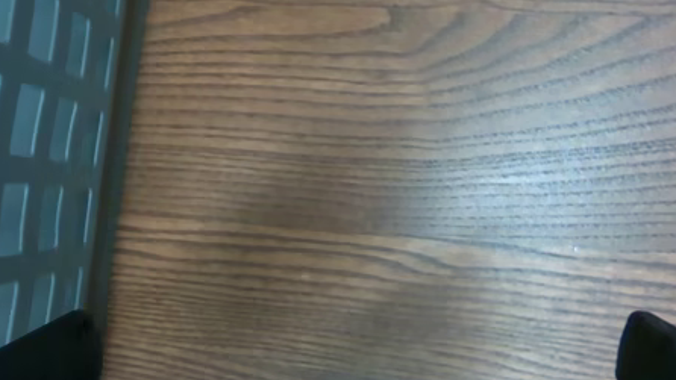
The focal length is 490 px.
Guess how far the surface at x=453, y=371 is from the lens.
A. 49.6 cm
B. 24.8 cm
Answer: B
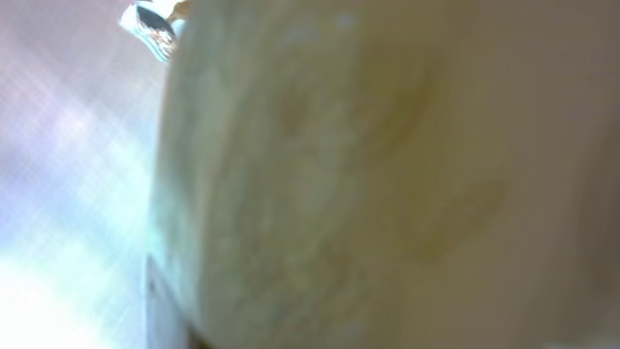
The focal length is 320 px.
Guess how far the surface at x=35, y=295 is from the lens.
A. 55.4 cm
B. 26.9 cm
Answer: B
